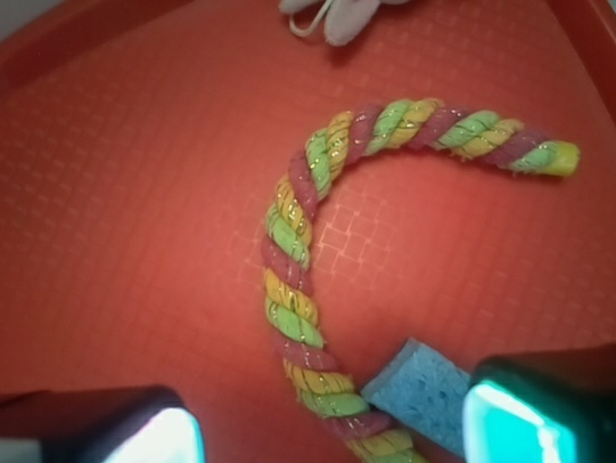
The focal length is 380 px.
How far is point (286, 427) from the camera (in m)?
0.145
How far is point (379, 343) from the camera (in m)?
0.146
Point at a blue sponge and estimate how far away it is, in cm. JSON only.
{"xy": [420, 388], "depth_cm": 13.0}
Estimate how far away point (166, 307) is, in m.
0.149
